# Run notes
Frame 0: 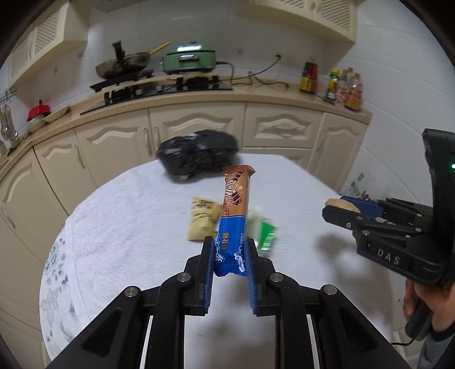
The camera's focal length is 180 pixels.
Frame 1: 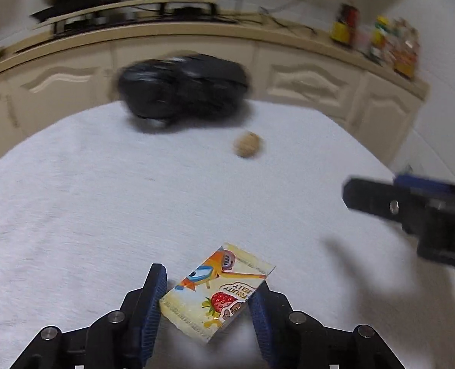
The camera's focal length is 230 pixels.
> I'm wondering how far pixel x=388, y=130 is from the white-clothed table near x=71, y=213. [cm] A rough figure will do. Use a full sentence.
The segment joining the white-clothed table near x=71, y=213 and pixel x=388, y=130 has a length of 109 cm.
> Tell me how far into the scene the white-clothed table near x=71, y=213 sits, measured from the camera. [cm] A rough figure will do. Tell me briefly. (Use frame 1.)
The white-clothed table near x=71, y=213 sits 17 cm from the camera.
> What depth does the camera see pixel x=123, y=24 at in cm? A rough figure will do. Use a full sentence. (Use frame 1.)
Seen from the camera, pixel x=123, y=24 lies at a depth of 54 cm.
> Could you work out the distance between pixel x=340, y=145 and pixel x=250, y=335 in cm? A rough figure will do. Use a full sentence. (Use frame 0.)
The direct distance between pixel x=340, y=145 and pixel x=250, y=335 works out to 104 cm.
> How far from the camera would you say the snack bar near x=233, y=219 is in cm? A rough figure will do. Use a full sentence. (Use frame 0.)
The snack bar near x=233, y=219 has a depth from the camera of 13 cm.
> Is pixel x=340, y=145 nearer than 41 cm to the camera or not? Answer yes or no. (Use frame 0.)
No.
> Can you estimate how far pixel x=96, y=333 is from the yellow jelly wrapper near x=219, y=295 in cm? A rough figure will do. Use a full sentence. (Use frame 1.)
Taking depth into account, the yellow jelly wrapper near x=219, y=295 and pixel x=96, y=333 are 6 cm apart.
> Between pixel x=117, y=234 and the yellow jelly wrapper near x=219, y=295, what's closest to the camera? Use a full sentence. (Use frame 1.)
Between pixel x=117, y=234 and the yellow jelly wrapper near x=219, y=295, the one closer to the camera is the yellow jelly wrapper near x=219, y=295.
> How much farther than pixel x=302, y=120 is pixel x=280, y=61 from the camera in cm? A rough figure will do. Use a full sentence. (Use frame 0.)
From the viewpoint, pixel x=280, y=61 is farther than pixel x=302, y=120 by approximately 26 cm.
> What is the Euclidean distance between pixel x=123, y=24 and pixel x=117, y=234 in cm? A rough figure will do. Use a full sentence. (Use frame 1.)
A straight line from pixel x=123, y=24 to pixel x=117, y=234 would be 68 cm long.
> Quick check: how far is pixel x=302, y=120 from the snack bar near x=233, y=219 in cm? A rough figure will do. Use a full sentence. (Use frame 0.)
The distance of pixel x=302, y=120 from the snack bar near x=233, y=219 is about 82 cm.
